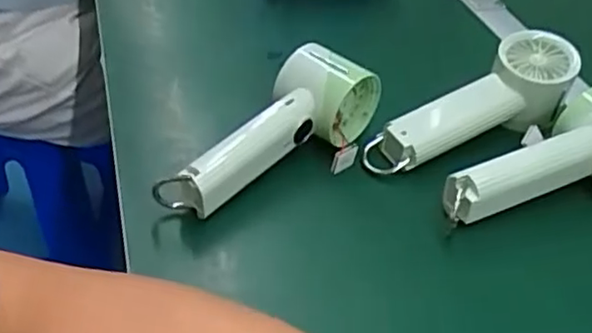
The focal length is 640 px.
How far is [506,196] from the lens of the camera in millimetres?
448

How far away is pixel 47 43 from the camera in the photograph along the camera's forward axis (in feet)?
2.79

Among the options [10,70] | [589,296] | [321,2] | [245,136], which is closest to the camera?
[245,136]

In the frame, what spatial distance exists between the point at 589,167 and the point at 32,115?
71.3cm

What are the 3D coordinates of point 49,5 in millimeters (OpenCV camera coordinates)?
(-340, -222, 860)

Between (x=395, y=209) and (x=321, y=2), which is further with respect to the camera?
(x=321, y=2)

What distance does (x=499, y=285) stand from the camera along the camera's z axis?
0.51 metres

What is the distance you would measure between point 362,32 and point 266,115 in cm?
32.4

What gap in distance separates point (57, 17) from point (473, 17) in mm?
553

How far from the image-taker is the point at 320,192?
0.50m

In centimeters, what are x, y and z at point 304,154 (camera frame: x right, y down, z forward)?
(0.6, -1.0, 49.3)

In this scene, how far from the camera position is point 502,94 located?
0.51m

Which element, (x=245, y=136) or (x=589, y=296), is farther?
(x=589, y=296)

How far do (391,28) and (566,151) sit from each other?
0.33 metres

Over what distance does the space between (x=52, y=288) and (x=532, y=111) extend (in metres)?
0.39

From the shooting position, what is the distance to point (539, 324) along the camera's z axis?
503 mm

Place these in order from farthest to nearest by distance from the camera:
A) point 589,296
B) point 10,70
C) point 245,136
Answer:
point 10,70, point 589,296, point 245,136

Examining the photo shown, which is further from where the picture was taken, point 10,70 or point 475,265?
point 10,70

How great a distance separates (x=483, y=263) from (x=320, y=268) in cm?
12.7

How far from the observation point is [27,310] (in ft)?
0.98

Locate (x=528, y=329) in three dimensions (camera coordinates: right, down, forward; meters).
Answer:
(0.180, 0.126, 0.506)

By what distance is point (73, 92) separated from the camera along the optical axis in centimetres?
87.7

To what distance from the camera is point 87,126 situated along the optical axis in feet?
3.03
